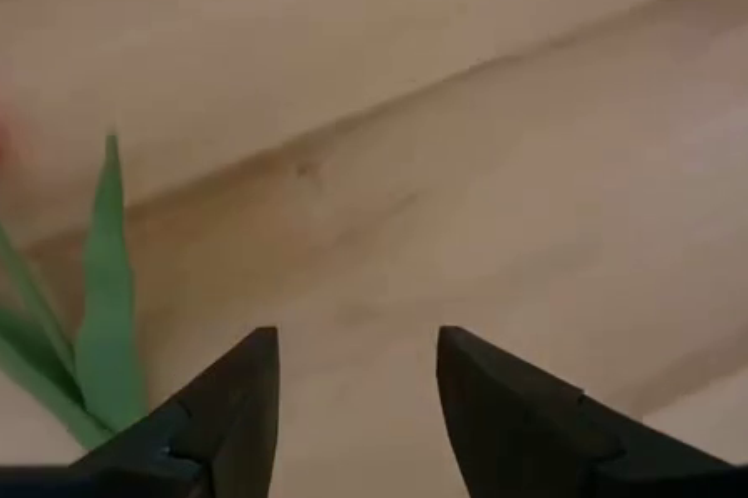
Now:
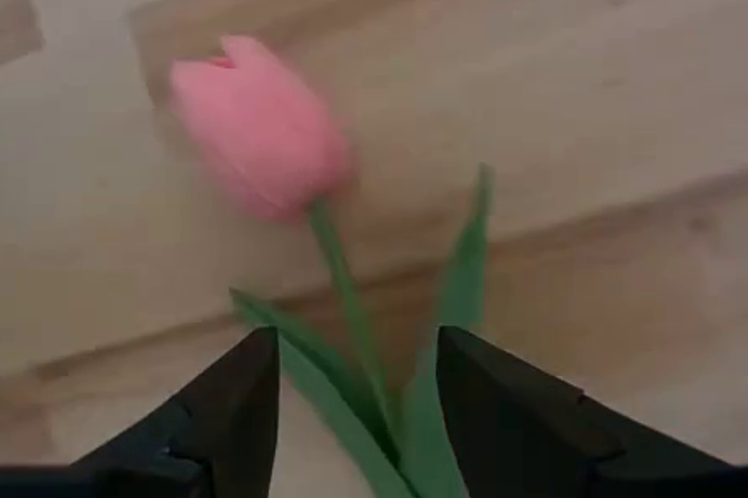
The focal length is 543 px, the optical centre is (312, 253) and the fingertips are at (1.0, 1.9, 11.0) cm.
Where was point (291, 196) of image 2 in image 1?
out of view
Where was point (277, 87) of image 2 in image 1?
out of view
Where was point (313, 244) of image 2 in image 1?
out of view
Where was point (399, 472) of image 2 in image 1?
[86, 411]
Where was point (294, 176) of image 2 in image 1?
out of view
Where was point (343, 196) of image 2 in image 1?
out of view
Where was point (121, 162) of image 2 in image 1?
out of view
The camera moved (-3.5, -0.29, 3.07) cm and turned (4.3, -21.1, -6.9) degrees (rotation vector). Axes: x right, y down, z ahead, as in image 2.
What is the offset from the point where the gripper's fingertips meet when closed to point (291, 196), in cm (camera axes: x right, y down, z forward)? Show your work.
In image 1: out of view, so can't triangulate
Depth by eye ≈ 14.5 cm
Right of the camera = (x − centre x) × depth ÷ focal length = (291 − 312) × 14.5 ÷ 543 = -0.6 cm
Down from the camera = (y − centre y) × depth ÷ focal length = (196 − 253) × 14.5 ÷ 543 = -1.5 cm
From the fingertips = (right, down, depth) − fingertips = (-0.6, -1.5, 14.5) − (1.0, 1.9, 11.0) = (-1.6, -3.4, 3.5) cm
Between the fingers? no
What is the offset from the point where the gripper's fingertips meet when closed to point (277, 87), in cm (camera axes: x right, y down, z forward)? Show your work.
In image 1: out of view, so can't triangulate
Depth by eye ≈ 14.3 cm
Right of the camera = (x − centre x) × depth ÷ focal length = (277 − 312) × 14.3 ÷ 543 = -0.9 cm
Down from the camera = (y − centre y) × depth ÷ focal length = (87 − 253) × 14.3 ÷ 543 = -4.4 cm
From the fingertips = (right, down, depth) − fingertips = (-0.9, -4.4, 14.3) − (1.0, 1.9, 11.0) = (-1.9, -6.3, 3.3) cm
Between the fingers? no
